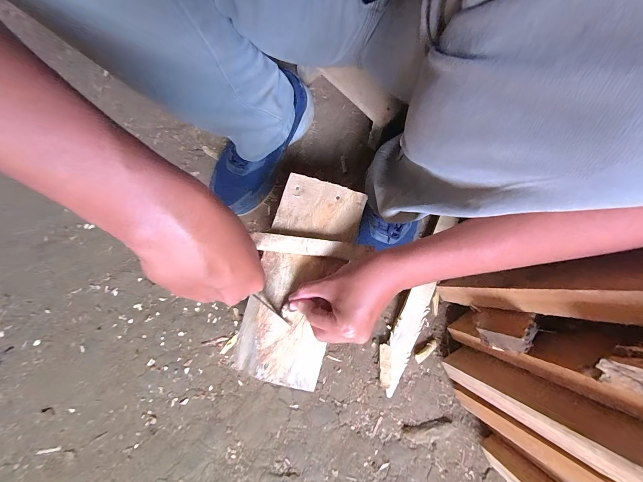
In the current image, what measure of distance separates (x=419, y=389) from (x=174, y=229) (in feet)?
1.517

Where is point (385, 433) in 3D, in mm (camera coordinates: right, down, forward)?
(104, 312, 438)

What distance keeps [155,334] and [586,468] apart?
1.889ft

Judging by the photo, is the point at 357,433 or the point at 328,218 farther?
the point at 357,433

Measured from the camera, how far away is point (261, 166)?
1.558 ft

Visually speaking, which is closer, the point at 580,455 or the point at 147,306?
the point at 580,455

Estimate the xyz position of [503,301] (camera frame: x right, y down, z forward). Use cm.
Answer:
(22.5, 7.4, 33.5)

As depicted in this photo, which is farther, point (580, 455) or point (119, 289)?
point (119, 289)

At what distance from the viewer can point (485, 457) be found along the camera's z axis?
1.391ft

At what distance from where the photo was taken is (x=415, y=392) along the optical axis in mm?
450

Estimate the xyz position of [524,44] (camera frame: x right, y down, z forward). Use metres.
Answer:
(0.072, -0.070, 0.096)

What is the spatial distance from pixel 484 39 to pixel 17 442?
2.494ft

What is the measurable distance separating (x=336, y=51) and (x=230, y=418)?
0.568 m

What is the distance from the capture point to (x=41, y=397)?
0.446 meters

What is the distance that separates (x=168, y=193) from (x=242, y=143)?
31.4cm

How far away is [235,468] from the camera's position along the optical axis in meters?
0.419

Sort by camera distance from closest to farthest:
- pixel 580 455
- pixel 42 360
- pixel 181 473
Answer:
pixel 580 455, pixel 181 473, pixel 42 360

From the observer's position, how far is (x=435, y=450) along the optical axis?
17.01 inches

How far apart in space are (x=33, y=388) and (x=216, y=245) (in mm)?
543

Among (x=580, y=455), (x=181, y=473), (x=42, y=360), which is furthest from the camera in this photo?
(x=42, y=360)

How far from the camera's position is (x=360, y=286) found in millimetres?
287

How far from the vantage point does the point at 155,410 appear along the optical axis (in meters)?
0.440

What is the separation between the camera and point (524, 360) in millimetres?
310
